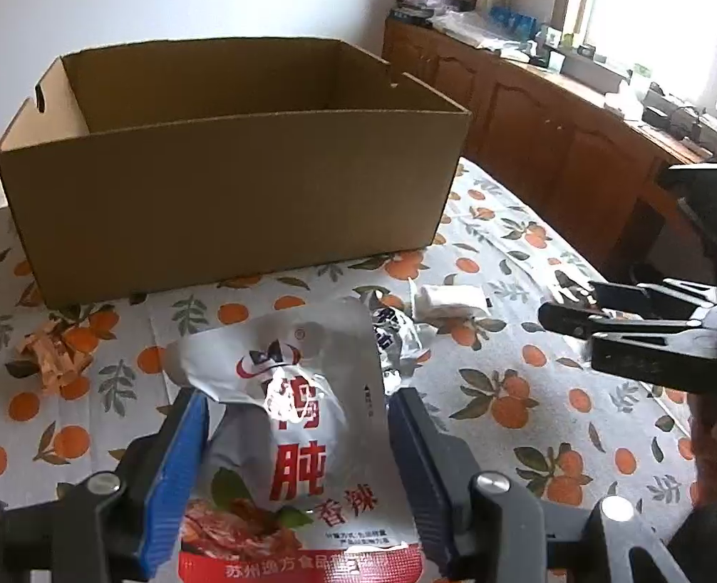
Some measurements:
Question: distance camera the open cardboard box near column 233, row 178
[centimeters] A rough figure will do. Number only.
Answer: 24

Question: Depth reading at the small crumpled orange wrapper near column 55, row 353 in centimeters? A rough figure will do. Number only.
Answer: 20

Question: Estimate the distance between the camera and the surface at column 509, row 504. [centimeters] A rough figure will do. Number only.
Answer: 7

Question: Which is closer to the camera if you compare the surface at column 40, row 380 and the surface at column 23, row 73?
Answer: surface at column 40, row 380

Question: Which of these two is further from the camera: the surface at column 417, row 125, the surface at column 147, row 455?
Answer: surface at column 417, row 125

